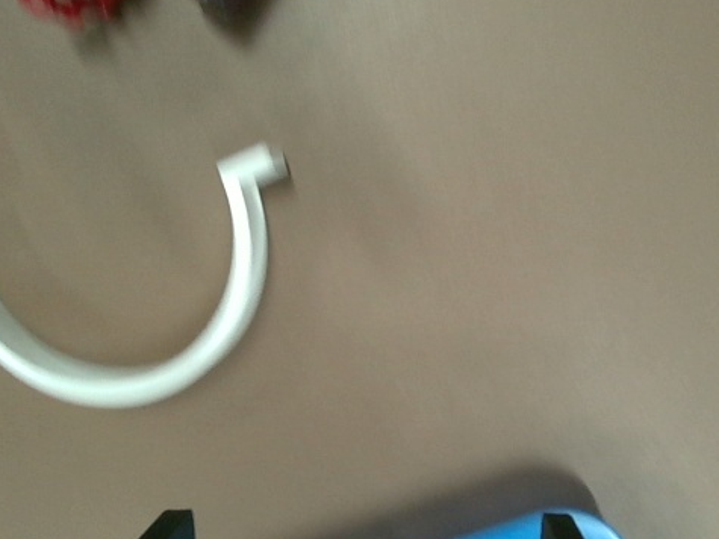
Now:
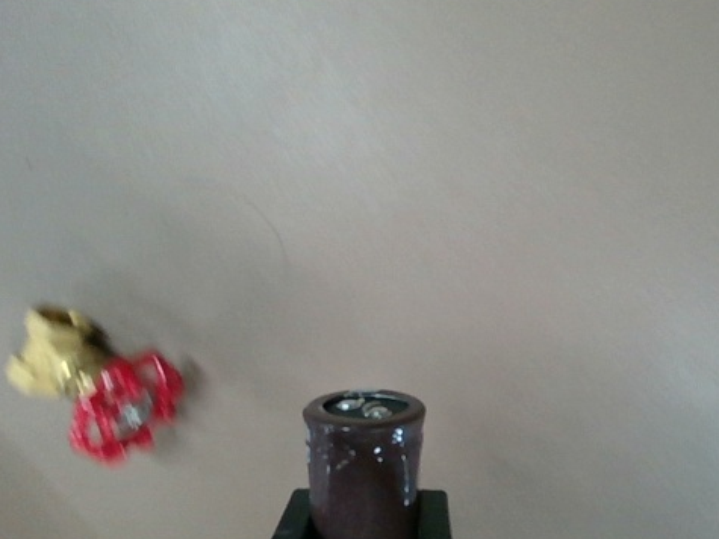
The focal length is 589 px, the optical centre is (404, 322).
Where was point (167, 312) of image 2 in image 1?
out of view
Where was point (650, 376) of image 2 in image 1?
[536, 156]
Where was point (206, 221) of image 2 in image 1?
out of view
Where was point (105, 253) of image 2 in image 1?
out of view
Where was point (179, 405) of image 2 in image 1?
[118, 7]
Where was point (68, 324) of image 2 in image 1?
out of view
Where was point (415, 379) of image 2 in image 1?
[340, 73]
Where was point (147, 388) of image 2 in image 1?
out of view
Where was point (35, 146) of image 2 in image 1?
out of view
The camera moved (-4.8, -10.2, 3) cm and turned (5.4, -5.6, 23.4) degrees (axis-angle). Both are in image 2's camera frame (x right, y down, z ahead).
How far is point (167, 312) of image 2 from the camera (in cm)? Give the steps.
Match in image 1: out of view, so can't triangulate
Estimated depth ≈ 27.1 cm
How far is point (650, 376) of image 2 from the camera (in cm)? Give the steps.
Match in image 1: (536, 156)
Lens distortion: small
With the camera's turn undone = (536, 156) rotated by (-5.4, 5.6, -23.4) degrees = (526, 161)
Disparity in y = 161 - 376 = -215 px
Pixels from centre = 161 - 322 = -161 px
Depth = (focal length × move down - pixels from centre × move ahead) / disparity = (589 × (-10.2) - (-161) × 3) / (-215) = (-6007.8 - (-483)) / (-215) = -5524.8 / (-215) = 25.7 cm
